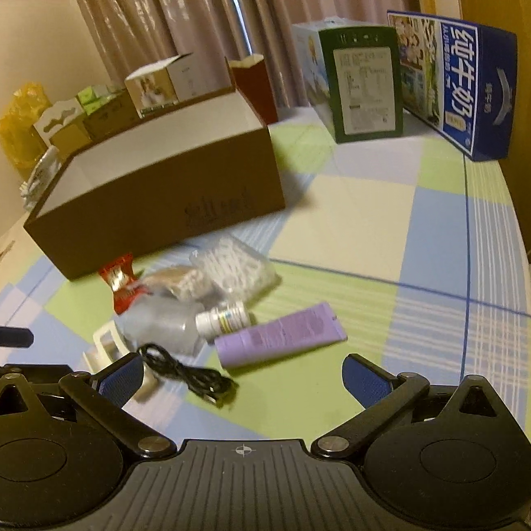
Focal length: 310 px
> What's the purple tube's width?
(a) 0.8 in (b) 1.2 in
(b) 1.2 in
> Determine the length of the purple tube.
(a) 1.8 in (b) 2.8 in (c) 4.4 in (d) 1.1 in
(c) 4.4 in
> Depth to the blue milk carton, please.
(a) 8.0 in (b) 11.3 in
(b) 11.3 in
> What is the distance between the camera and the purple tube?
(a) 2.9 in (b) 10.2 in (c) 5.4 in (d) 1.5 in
(b) 10.2 in
